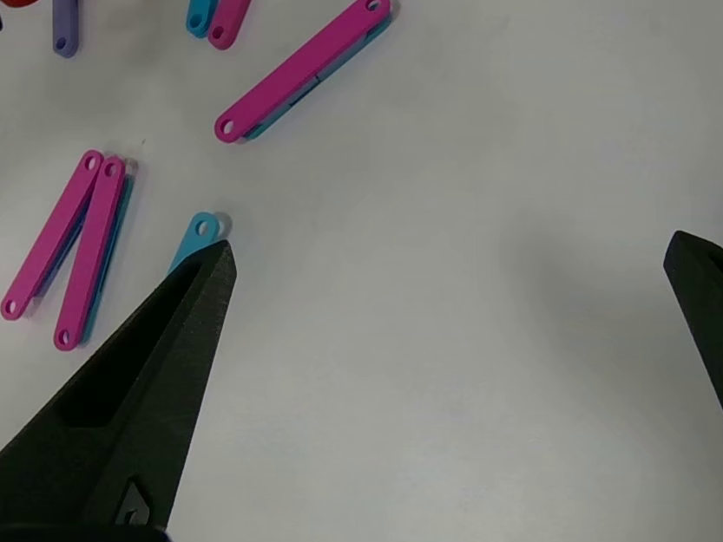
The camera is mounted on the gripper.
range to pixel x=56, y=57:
45 cm
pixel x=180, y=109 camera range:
39 cm
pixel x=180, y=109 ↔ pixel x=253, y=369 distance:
18 cm
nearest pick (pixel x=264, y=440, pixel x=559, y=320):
pixel x=559, y=320
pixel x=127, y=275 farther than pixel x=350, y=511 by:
9 cm
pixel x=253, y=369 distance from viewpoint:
33 cm
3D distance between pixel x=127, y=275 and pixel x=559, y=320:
27 cm
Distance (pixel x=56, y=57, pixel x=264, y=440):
34 cm
